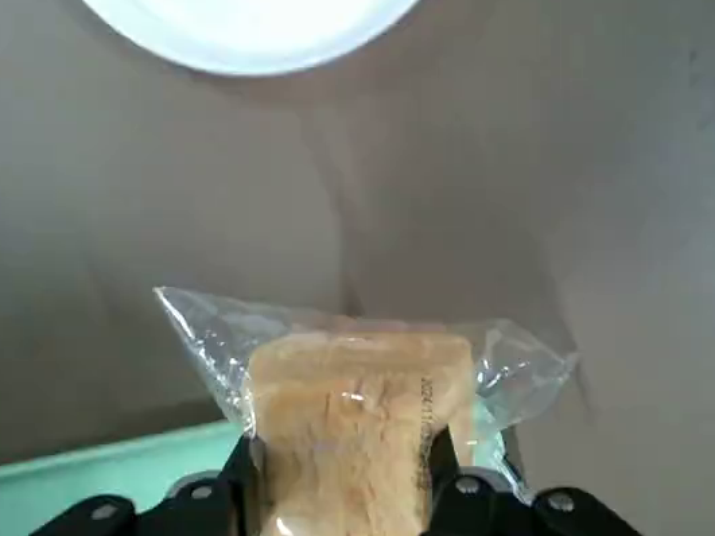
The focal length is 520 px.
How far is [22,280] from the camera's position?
0.823ft

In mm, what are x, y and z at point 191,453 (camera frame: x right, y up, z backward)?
(-79, -89, -255)

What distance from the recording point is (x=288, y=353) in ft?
0.52

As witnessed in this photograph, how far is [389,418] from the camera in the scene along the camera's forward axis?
14.1 cm

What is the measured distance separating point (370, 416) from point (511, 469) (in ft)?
0.45

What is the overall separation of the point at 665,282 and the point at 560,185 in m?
0.07

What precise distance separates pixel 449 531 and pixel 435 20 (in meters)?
0.20

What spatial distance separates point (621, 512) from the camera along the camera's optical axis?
248 millimetres

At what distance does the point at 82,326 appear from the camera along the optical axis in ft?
0.83

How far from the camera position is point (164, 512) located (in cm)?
10.5

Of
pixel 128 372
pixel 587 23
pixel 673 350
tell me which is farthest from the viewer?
pixel 128 372

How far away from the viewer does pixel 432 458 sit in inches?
4.90

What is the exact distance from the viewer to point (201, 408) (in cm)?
25.5

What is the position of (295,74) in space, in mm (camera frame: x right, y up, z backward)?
(-27, 84, -226)

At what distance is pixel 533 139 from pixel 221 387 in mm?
179

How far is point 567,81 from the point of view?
217 mm

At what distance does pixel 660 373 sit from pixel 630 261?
0.181 ft

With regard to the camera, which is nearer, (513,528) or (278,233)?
(513,528)

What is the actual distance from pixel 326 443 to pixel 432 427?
0.03 m

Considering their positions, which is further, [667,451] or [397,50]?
[667,451]

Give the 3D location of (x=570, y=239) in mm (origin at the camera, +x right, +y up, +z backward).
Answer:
(95, 13, -228)

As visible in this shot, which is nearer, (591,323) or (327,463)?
(327,463)

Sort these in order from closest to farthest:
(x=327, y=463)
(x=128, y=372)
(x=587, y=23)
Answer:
(x=327, y=463), (x=587, y=23), (x=128, y=372)
